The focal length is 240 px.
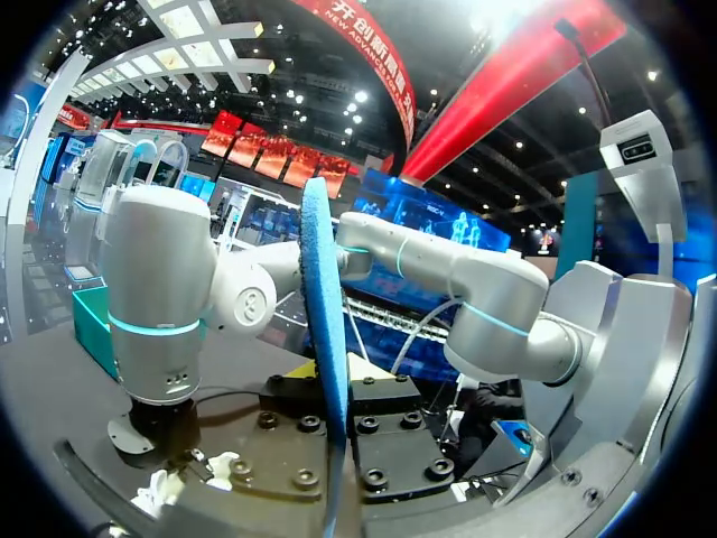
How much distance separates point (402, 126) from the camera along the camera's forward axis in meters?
4.247

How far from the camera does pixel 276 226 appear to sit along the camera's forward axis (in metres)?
6.035

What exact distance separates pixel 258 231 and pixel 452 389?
5.666m

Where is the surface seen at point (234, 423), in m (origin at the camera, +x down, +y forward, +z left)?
(0.375, 0.433, 0.280)

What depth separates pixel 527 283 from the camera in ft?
0.801

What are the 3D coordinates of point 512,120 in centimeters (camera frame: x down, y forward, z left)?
(-307.0, 334.0, -337.1)

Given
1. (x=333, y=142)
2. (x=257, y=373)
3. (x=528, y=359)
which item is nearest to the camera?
(x=528, y=359)

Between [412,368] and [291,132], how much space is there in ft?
22.446

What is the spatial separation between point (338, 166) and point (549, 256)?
6.813 m

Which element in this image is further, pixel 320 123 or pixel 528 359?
pixel 320 123

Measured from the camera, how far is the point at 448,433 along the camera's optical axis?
130.4cm

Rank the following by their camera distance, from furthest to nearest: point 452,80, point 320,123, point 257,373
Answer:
1. point 320,123
2. point 452,80
3. point 257,373

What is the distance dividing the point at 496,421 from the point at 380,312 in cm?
166.8

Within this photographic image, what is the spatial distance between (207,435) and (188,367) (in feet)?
1.226

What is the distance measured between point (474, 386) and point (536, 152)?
17.840 feet

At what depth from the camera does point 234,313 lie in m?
0.223

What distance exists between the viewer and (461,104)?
8.988 feet

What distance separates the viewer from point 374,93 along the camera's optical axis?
397.9 centimetres

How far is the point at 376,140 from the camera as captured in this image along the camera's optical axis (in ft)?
18.537

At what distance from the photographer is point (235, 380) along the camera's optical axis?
0.603 m

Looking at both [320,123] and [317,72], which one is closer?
[317,72]

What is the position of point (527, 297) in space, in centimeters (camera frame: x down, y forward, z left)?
(3.8, 24.3, -22.8)

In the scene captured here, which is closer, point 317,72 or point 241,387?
point 241,387
